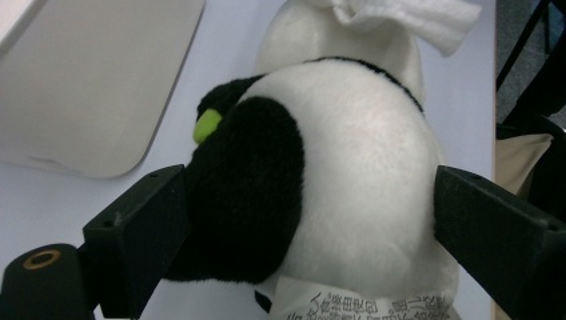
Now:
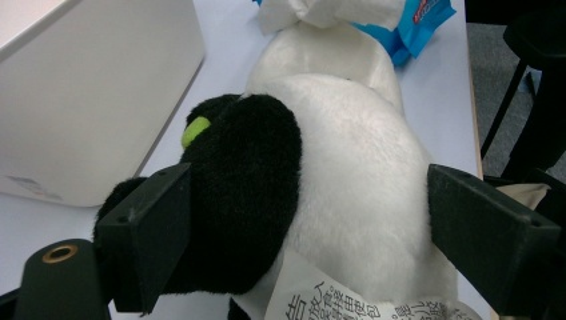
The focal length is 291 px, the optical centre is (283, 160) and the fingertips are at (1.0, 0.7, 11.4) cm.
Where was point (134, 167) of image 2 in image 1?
[146, 138]
